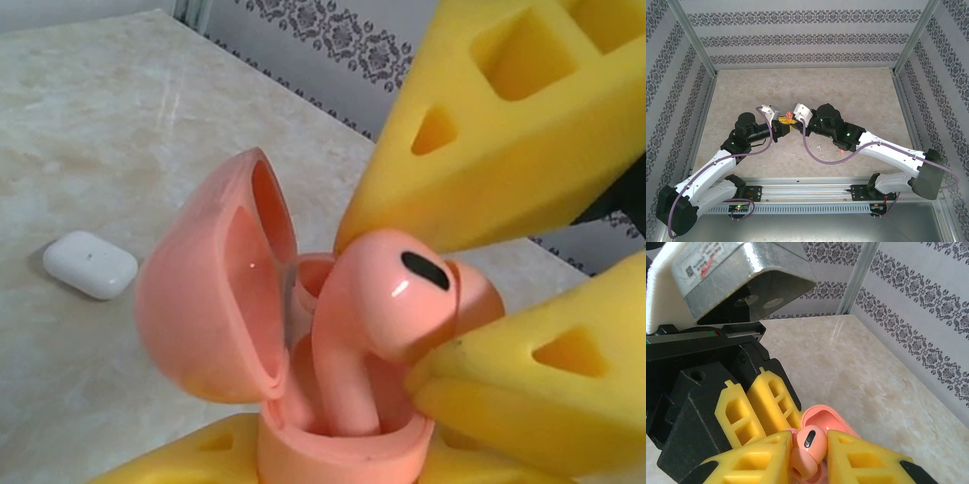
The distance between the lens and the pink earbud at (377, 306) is 6.2 centimeters.
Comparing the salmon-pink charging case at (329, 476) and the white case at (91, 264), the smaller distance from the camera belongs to the salmon-pink charging case.
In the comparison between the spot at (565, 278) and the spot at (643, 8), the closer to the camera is the spot at (643, 8).
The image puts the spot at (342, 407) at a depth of 7.1 centimeters.
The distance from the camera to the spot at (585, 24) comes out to 7.5 centimeters.
